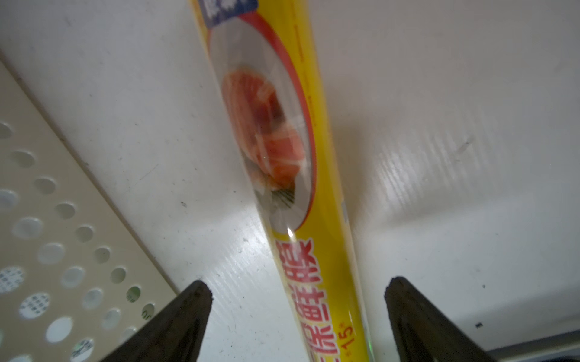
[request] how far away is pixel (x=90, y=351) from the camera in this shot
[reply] 9.8 centimeters
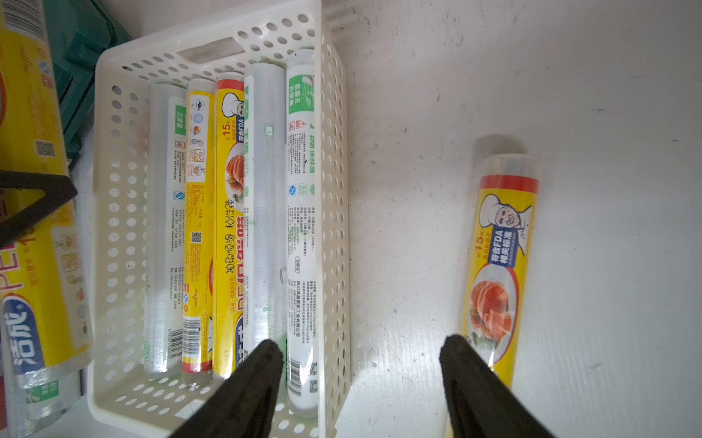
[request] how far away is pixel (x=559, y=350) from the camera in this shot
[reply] 19.8 centimeters
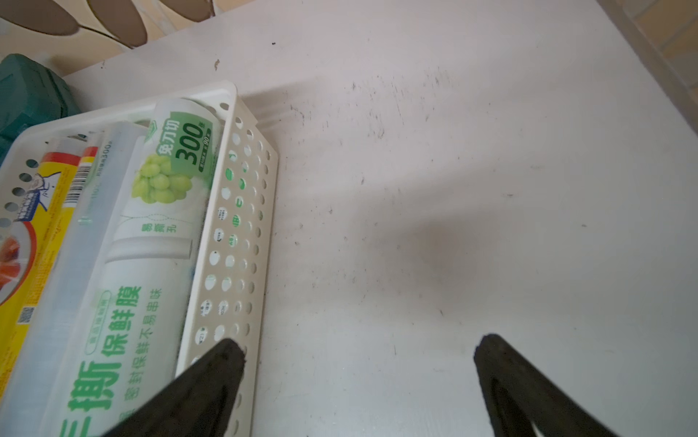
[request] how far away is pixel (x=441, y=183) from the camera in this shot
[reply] 21.6 centimeters
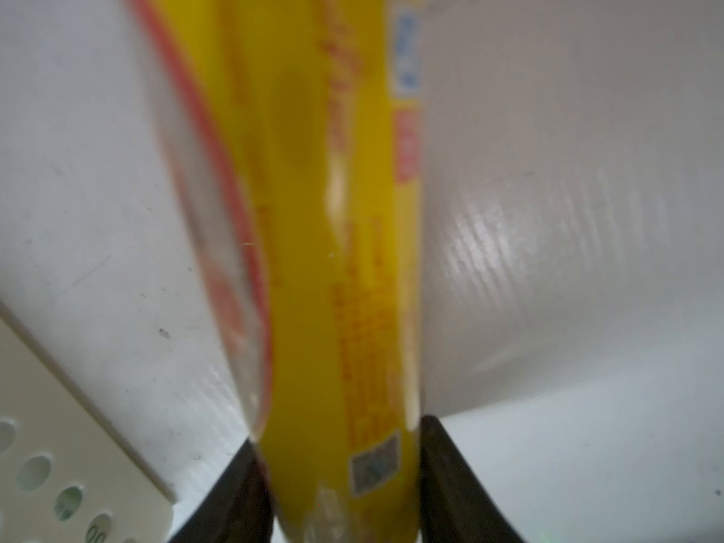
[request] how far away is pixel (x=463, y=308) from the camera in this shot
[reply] 8.8 centimeters
